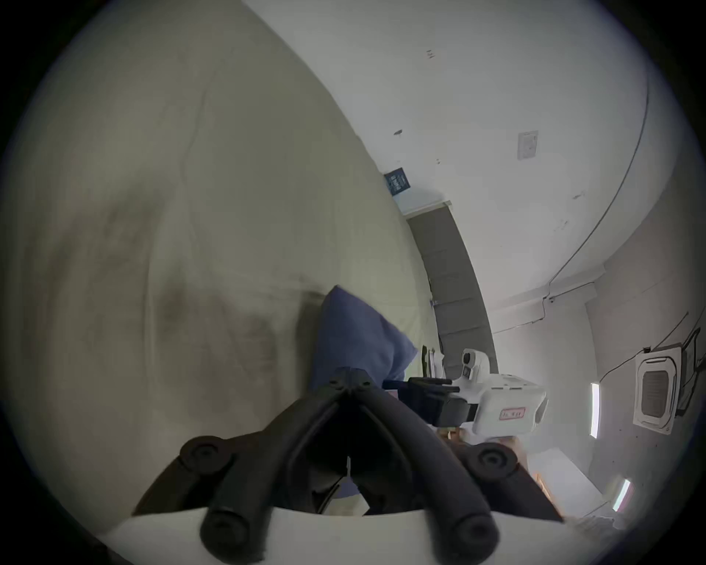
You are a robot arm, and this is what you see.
Input: Please report the distance between the lens and the spot at (450,425).
Output: 18.1 centimeters
Input: How far would I have to move to get from the spot at (450,425) to the spot at (392,220) in a straight line?
Output: 68.6 centimeters
Input: The spot at (490,348) is how far from the spot at (456,155)?
Output: 104.8 centimeters
Input: In this photo, does the spot at (490,348) lie less than 170 centimeters from the point the shot was taken from?
Output: yes
Input: Find the distance between the spot at (496,142) and the camera.
Output: 82.3 centimeters
Input: Who's farther from the camera here, the spot at (197,232) or the spot at (456,155)?
Output: the spot at (456,155)
Input: Range to the spot at (392,220)?
Output: 74.3 centimeters
Input: Estimate how far from the lens the spot at (408,189) is.
Output: 118.9 centimeters
